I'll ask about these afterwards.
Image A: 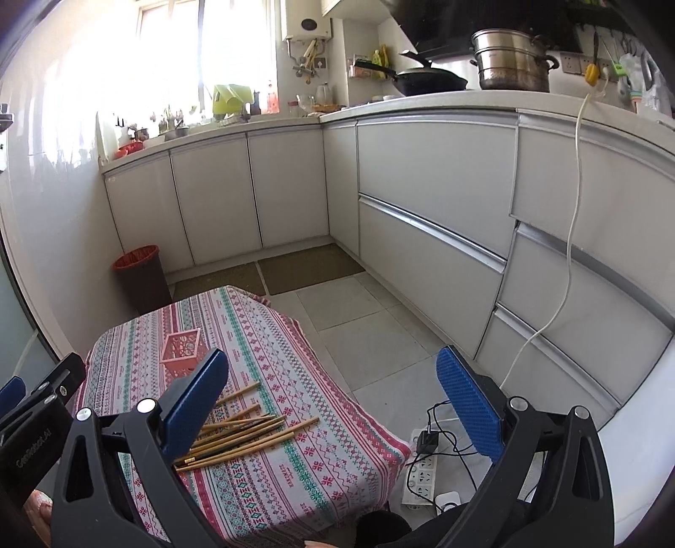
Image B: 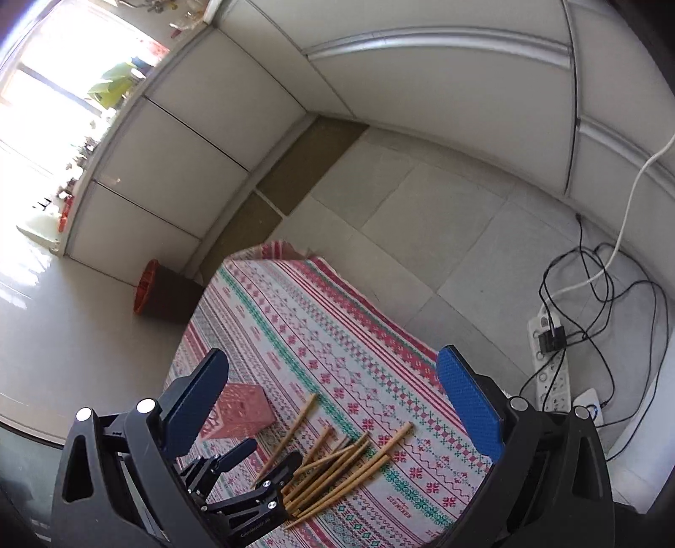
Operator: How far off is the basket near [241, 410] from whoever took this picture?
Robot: approximately 31.8 centimeters
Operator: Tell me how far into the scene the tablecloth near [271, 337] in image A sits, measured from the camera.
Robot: approximately 56.9 centimeters
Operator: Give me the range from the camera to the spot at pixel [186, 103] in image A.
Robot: approximately 132.6 centimeters
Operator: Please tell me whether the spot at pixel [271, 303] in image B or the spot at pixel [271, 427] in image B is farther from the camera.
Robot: the spot at pixel [271, 303] in image B
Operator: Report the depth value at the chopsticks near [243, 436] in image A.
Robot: approximately 35.3 centimeters
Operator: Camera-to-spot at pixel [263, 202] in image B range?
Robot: approximately 112.3 centimeters
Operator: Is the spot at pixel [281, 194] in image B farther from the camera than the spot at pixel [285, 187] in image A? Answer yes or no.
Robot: no
